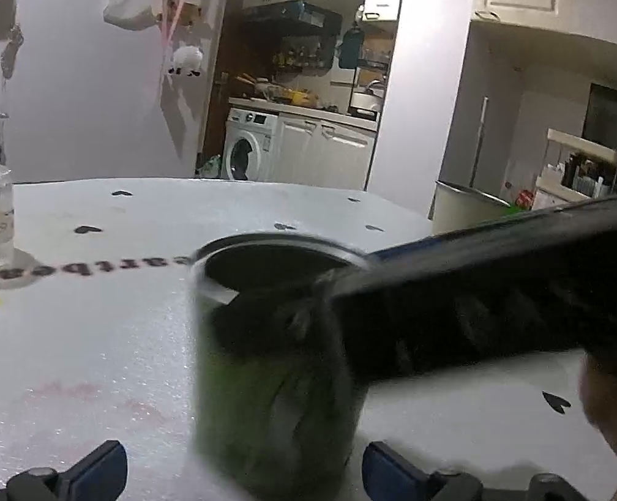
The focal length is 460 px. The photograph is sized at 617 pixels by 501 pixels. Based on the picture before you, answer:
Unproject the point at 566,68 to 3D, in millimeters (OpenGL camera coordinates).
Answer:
(1188, 883, -1738)

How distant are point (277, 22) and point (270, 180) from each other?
1223 mm

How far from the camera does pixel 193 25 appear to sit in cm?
116.9

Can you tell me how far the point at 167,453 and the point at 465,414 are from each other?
17.3 centimetres

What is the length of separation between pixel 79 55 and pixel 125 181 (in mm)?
660

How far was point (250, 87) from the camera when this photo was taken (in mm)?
3341

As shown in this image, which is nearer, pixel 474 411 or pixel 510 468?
pixel 510 468

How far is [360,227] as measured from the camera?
0.630m

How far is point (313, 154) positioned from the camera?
2.589 m

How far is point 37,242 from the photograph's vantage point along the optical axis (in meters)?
0.362

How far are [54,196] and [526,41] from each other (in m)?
1.867

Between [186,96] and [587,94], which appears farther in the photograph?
[587,94]

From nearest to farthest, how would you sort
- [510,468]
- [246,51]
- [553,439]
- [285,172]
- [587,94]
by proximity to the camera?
[510,468]
[553,439]
[587,94]
[285,172]
[246,51]

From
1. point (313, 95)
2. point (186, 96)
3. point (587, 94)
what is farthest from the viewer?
point (313, 95)

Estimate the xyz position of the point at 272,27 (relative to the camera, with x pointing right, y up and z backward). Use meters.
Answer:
(-0.213, 1.735, -3.227)

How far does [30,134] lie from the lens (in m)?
1.019

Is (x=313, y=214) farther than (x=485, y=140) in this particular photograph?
No

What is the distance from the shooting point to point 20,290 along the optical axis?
273 mm

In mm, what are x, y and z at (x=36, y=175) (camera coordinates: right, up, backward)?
(-710, 232, -1061)

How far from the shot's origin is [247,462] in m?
0.157

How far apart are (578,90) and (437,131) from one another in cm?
75.1

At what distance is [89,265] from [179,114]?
1.029m

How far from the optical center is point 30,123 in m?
1.011
